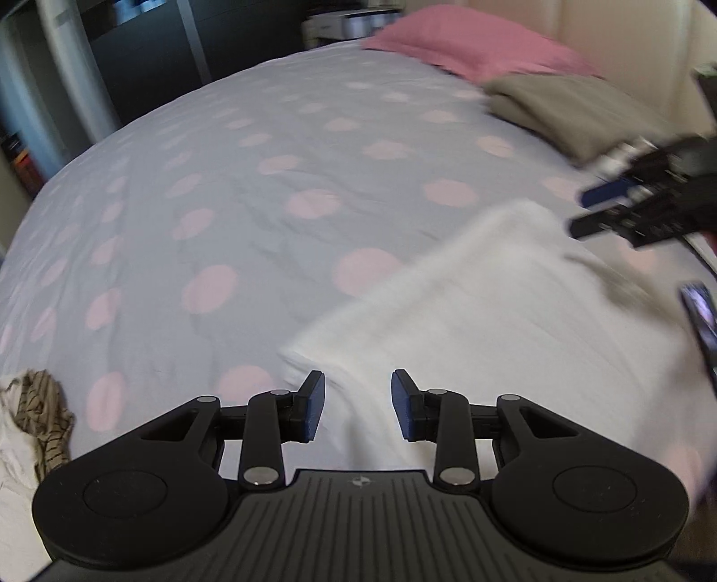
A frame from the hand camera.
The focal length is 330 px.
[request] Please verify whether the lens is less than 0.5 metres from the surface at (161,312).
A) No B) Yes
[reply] B)
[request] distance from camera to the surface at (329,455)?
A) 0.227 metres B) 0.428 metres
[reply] A)
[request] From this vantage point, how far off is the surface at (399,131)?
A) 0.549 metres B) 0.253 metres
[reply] A)
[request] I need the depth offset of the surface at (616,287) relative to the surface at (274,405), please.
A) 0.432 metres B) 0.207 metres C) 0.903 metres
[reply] B)
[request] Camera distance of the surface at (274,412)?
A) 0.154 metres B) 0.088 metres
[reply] B)
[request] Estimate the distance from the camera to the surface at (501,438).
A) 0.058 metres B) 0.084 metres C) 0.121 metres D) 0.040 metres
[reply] B)
